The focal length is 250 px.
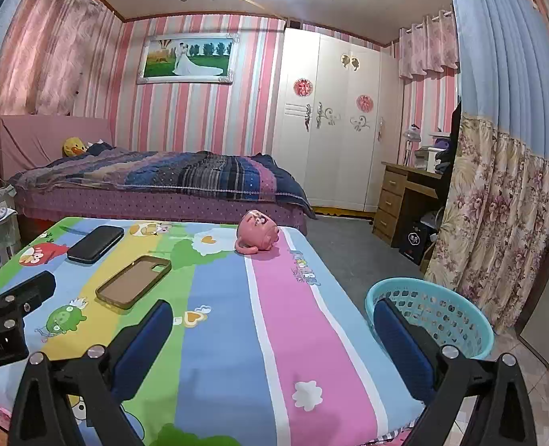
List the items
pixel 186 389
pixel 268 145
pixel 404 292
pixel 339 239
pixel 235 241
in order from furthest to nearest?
pixel 268 145 → pixel 339 239 → pixel 235 241 → pixel 404 292 → pixel 186 389

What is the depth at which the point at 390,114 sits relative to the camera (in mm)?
2584

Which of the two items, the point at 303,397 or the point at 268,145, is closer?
the point at 303,397

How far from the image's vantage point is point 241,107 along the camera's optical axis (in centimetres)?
292.7

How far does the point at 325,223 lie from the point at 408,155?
121.2cm

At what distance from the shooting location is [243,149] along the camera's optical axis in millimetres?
3112

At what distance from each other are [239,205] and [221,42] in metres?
2.698

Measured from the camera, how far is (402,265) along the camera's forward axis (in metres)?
1.718

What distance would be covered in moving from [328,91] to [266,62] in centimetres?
101.9

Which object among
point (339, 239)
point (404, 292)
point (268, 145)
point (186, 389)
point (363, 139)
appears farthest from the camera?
point (268, 145)

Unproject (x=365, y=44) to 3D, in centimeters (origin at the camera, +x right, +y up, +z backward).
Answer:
(134.2, 263.1, -274.2)

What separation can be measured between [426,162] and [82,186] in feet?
9.098

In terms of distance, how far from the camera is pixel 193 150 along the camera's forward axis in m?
3.021

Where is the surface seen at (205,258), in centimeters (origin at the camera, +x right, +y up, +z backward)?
(-13.8, -7.0, -47.7)

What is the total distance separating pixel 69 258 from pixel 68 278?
0.238ft

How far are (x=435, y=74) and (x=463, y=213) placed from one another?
92.43 inches

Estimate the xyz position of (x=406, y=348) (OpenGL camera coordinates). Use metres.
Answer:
(0.051, -0.048, -0.075)

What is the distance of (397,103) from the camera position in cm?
255.5

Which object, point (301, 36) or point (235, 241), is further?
point (301, 36)

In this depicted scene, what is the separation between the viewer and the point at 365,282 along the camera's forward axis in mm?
1444

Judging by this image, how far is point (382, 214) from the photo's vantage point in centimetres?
226.3

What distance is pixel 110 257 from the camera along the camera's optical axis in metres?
0.414

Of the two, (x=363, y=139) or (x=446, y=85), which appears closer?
(x=446, y=85)
